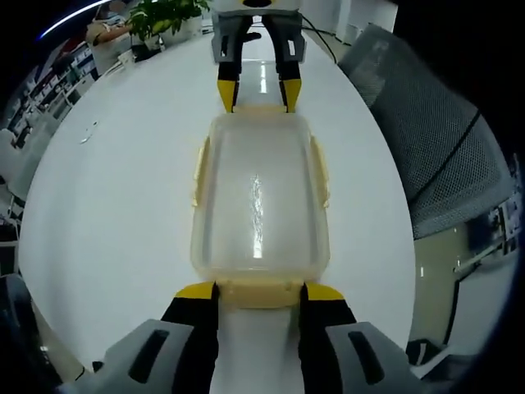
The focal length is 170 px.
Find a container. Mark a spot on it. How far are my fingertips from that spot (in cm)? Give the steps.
Where the fingertips would meet: at (256, 269), depth ≈ 12.4 cm
Container: at (259, 235), depth ≈ 13.6 cm
Ahead = object depth − fingertip depth = 13.6 − 12.4 = 1.2 cm
Right of the fingertips ≈ 0.2 cm
Down from the fingertips ≈ -2.4 cm
Straight-line distance = √(ahead² + right² + down²) = √(1.2² + 0.2² + (-2.4)²) = 2.7 cm
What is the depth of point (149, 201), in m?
0.161
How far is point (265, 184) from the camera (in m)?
0.154
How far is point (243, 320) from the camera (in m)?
0.121
